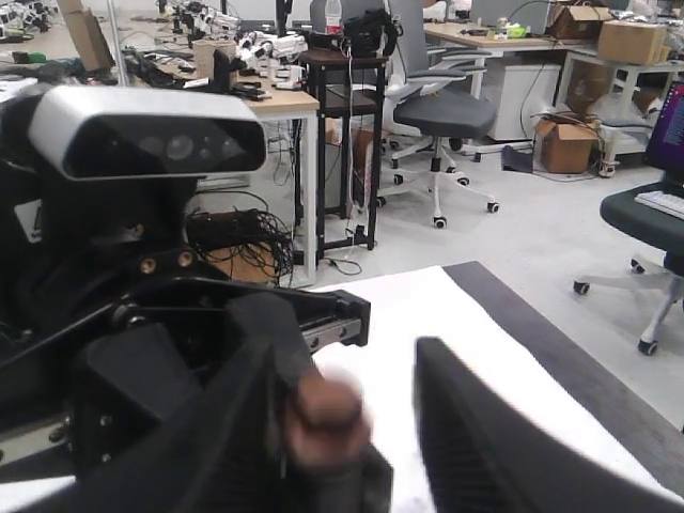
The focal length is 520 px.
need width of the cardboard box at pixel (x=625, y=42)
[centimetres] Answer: 21.4
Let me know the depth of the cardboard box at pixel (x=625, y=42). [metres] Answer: 2.966
